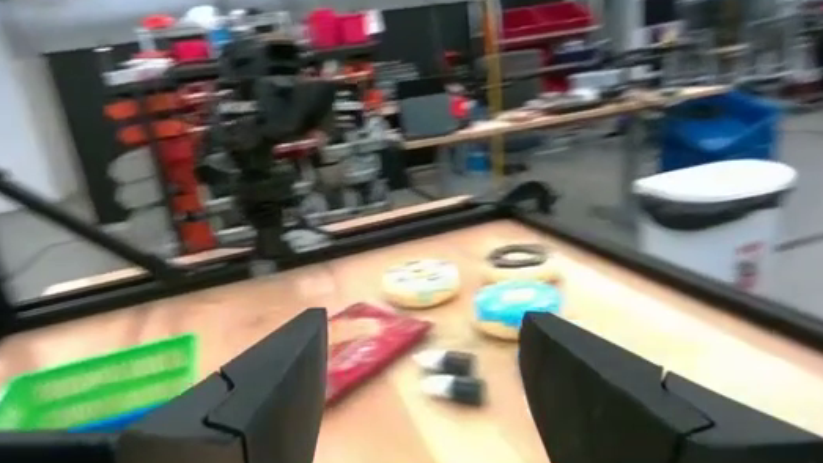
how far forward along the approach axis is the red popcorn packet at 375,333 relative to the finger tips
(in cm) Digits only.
33.2
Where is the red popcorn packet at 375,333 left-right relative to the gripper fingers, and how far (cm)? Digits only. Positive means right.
-0.8
